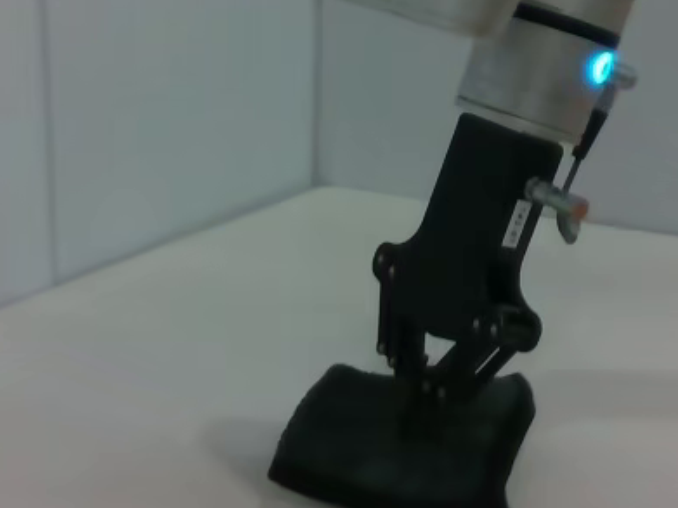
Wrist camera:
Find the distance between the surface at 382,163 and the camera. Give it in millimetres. 1044 millimetres
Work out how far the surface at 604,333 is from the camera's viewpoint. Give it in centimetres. 70.5 centimetres
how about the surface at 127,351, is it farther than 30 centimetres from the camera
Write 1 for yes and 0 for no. 1
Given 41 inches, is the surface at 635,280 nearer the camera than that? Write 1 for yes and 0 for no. 1
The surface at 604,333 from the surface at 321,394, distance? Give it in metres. 0.265 metres
